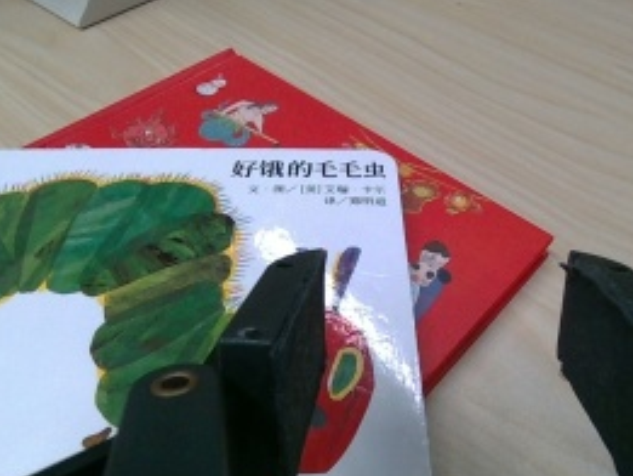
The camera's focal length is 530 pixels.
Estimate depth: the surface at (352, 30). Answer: 0.286 metres
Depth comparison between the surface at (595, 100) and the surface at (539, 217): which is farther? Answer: the surface at (595, 100)
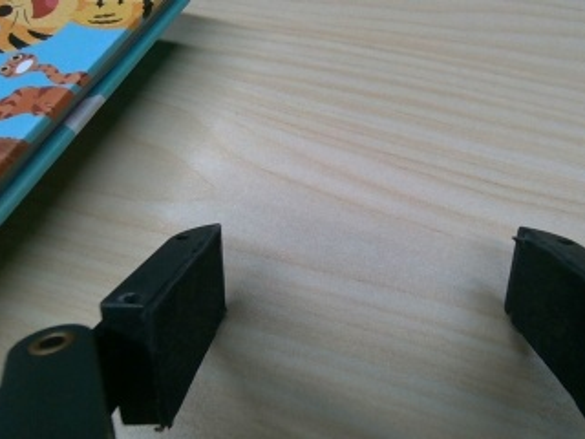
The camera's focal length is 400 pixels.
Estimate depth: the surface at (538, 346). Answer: 0.077 metres
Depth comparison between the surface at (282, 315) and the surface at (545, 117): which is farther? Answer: the surface at (545, 117)
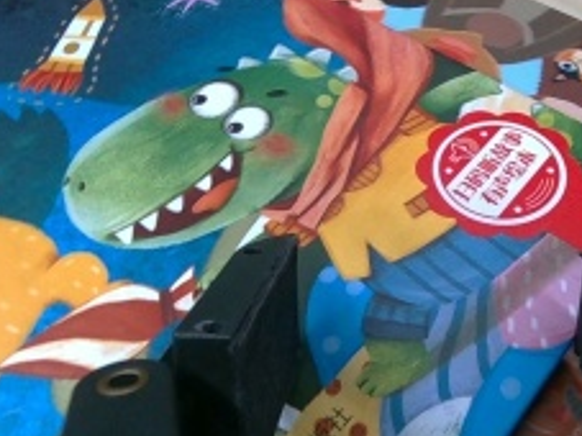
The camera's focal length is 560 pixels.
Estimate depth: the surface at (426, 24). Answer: 0.167 metres
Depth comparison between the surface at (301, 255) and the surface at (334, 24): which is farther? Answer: the surface at (334, 24)
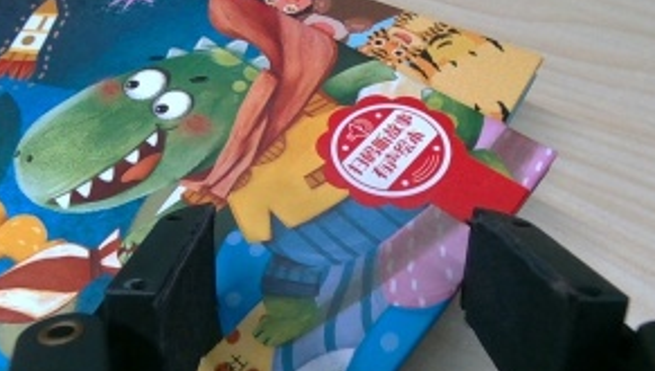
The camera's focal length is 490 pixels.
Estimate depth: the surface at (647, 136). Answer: 0.176 metres
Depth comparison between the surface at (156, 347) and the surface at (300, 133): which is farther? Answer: the surface at (300, 133)
